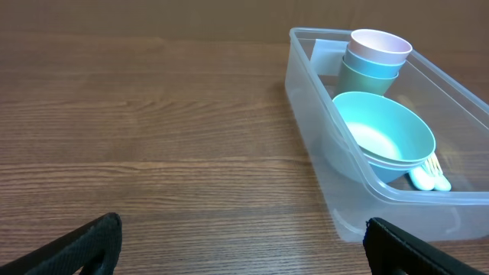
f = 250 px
(1) Along the line the hand is pointing, how far ahead of the fingertips does the pink cup at x=376, y=45 lie, in millimetres? Number only.
Solution: 273
(2) How far ahead of your fingertips is the blue bowl at x=372, y=69, counting only the way the gripper faces, in millimetres? Number only.
Solution: 247
(3) The blue bowl at x=372, y=69, left or right of the fingertips, and how much, in millimetres?
Solution: 160 to the right
(4) To get the tool pointing straight at the pink cup at x=376, y=45, which way do I go and by how much, in millimetres?
Solution: 172 to the right; 39 up
